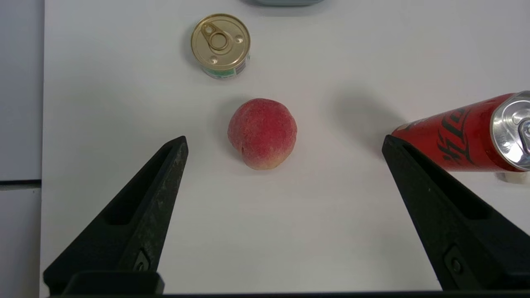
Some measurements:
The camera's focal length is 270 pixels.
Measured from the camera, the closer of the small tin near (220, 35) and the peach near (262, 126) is the peach.
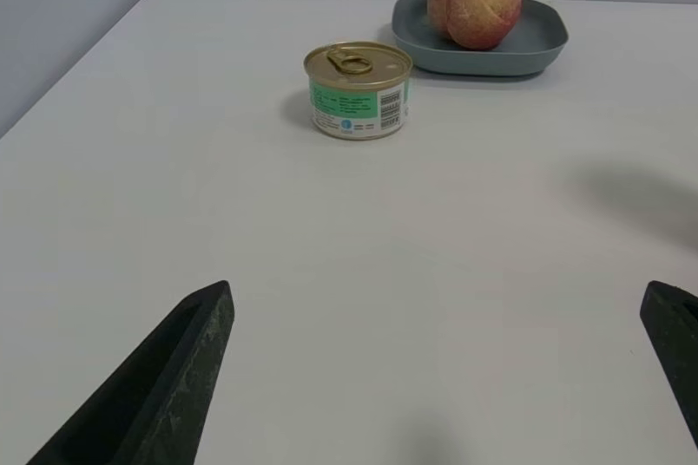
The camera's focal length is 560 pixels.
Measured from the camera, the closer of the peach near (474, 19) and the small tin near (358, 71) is the small tin.
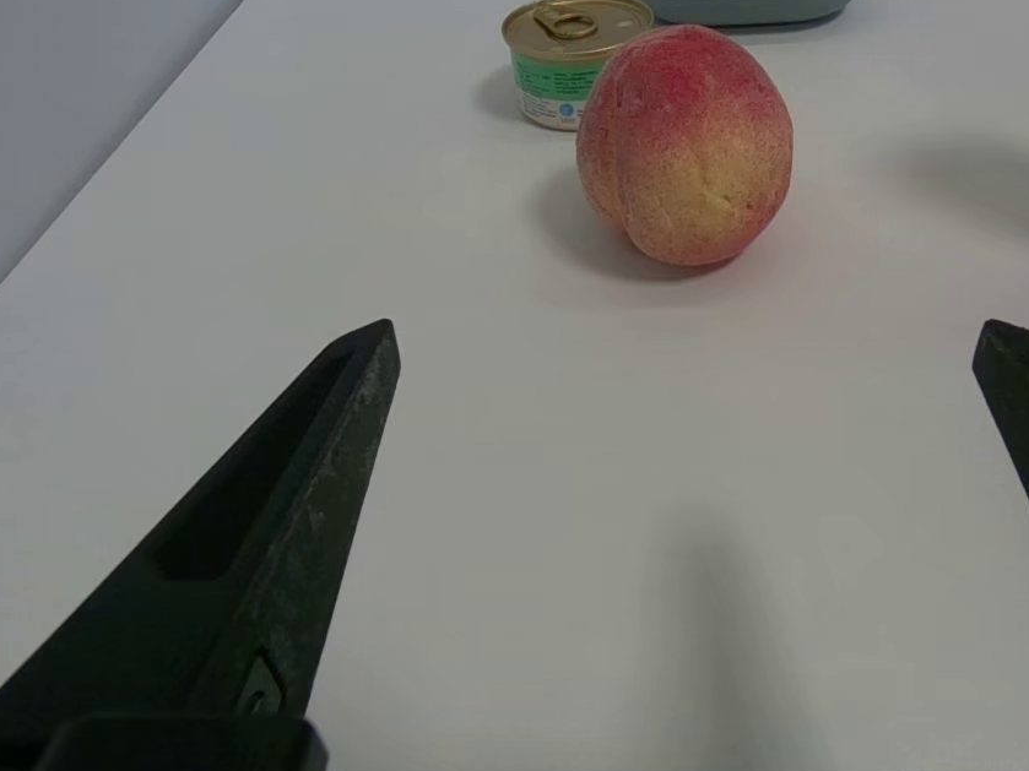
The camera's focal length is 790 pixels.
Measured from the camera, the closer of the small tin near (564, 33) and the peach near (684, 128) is the peach.
